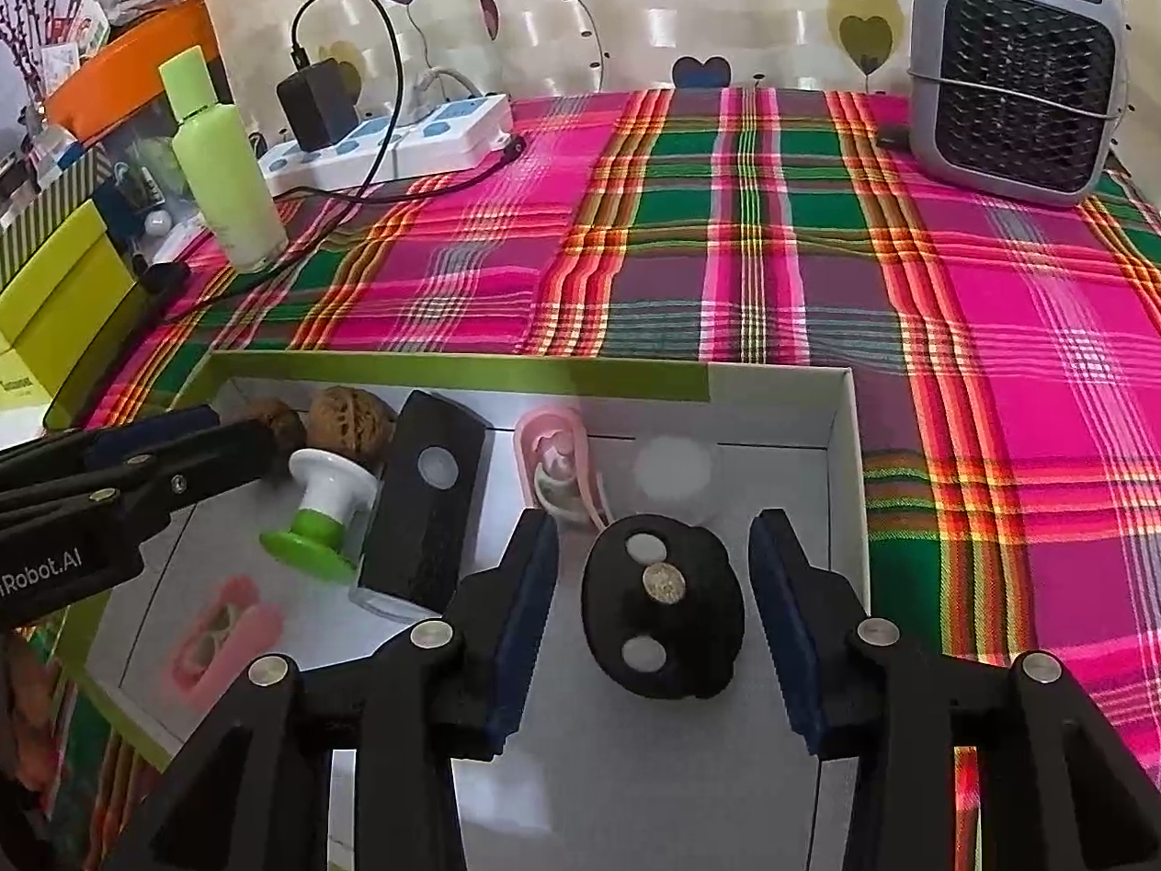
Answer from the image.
camera-to-pink clip at column 552, row 445 distance: 15.7 centimetres
required jaw opening for the pink clip at column 552, row 445: 2.0 centimetres
foreground pick, the pink case at column 235, row 627 vs the small grey heater: the pink case
measured distance the small grey heater at column 1017, row 46 to the pink clip at column 552, row 445: 27.2 centimetres
